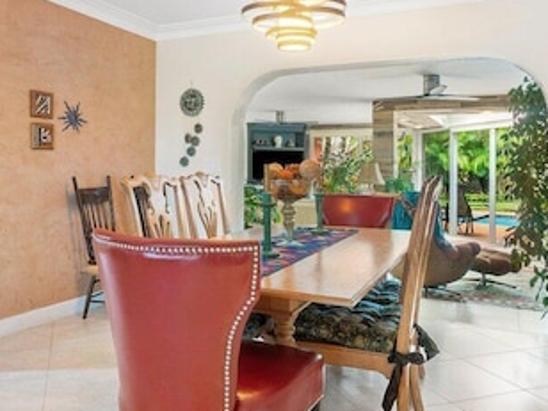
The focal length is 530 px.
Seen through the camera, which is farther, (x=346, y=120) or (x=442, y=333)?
(x=346, y=120)

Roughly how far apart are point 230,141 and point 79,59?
4.71 ft

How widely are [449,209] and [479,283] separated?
13.4ft

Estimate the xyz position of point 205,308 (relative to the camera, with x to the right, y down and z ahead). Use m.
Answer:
(-0.18, 0.26, 1.39)

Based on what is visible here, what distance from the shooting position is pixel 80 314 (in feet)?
13.6

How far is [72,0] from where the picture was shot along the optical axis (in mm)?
3900

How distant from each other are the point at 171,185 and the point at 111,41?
6.60ft

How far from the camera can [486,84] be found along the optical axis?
7.21 meters

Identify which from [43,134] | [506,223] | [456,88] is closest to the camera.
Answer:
[43,134]

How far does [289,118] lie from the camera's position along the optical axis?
10482mm

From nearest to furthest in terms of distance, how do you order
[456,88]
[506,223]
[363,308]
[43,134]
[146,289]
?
1. [146,289]
2. [363,308]
3. [43,134]
4. [456,88]
5. [506,223]

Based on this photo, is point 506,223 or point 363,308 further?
point 506,223

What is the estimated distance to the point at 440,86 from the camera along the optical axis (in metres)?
6.90

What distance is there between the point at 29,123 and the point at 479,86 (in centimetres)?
597

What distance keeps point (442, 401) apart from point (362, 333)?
89 centimetres

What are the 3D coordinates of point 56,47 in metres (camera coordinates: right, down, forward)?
(-1.64, -1.19, 3.83)

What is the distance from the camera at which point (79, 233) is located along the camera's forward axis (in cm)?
419

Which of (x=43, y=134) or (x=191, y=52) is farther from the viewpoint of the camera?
(x=191, y=52)

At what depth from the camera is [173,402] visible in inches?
59.0

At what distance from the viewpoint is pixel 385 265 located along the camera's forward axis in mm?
2318

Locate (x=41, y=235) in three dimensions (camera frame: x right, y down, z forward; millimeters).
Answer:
(-1712, 216, 3832)

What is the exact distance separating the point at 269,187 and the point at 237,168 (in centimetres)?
224

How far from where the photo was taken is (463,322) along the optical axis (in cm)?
416
